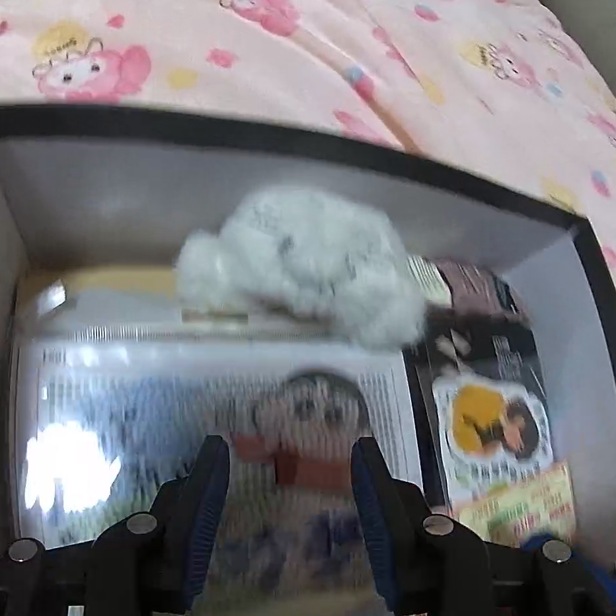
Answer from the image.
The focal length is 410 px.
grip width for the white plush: 2 in
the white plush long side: 4 in
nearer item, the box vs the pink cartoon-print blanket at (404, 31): the box
